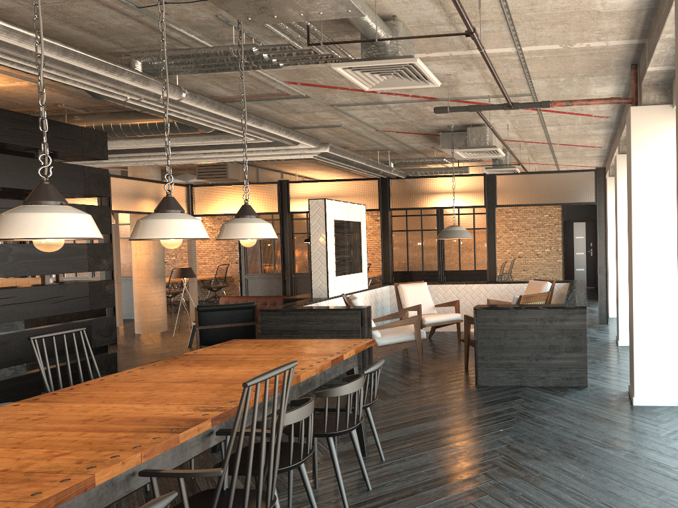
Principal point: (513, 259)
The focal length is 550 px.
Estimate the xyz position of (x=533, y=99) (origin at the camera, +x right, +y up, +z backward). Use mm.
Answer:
(224, 1810, -6226)

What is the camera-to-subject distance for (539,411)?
4853 millimetres

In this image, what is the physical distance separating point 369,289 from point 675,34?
6849 millimetres

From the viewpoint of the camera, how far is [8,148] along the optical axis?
16.4 feet

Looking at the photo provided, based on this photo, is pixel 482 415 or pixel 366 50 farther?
pixel 482 415

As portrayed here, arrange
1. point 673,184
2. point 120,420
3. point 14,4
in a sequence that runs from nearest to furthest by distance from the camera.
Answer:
point 120,420, point 14,4, point 673,184

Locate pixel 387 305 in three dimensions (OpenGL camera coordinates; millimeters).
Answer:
(-2132, -782, -9281)

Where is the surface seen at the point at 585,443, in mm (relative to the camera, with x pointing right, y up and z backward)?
(534, -1357, -4058)

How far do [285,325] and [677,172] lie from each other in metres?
4.85

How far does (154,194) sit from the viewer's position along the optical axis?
9.75 metres

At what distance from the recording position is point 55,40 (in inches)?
132

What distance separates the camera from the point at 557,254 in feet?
47.7

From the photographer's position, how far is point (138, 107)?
15.9 ft

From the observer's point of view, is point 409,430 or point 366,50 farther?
point 409,430

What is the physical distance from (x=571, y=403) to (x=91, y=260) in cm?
499

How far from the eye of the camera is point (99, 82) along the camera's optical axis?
390 cm

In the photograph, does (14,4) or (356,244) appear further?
(356,244)

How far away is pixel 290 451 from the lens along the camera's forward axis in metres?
2.61

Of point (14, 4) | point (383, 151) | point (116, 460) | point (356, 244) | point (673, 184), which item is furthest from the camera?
point (383, 151)

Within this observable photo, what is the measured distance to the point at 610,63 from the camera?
500cm

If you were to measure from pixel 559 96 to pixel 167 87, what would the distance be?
13.6 feet

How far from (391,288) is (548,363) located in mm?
4516

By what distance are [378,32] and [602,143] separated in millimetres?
6049
